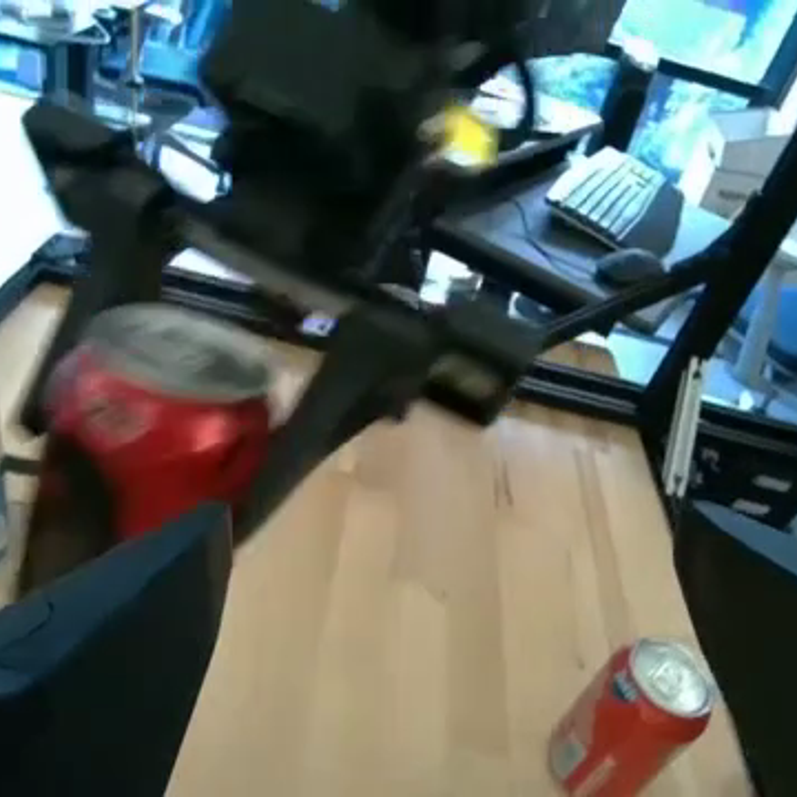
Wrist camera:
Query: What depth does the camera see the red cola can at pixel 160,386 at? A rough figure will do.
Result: Approx. 18 cm.
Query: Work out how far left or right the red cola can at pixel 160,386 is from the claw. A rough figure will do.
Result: 7 cm left.
